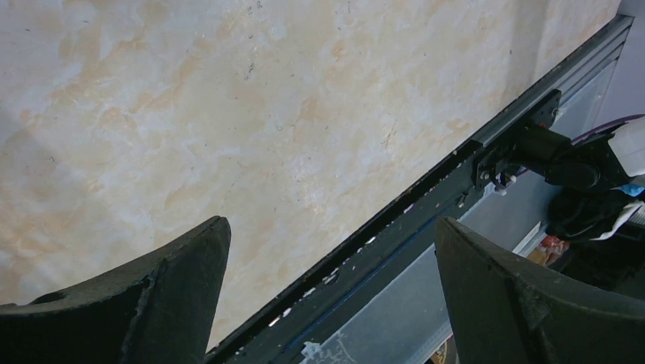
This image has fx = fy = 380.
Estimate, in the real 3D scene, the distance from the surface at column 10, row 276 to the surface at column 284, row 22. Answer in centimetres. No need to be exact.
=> ~22 centimeters
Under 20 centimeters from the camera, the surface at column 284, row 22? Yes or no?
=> No
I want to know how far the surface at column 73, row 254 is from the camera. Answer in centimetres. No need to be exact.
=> ~24 centimeters
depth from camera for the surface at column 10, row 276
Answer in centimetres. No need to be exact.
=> ~22 centimeters
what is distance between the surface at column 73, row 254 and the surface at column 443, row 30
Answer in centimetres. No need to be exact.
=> ~34 centimeters
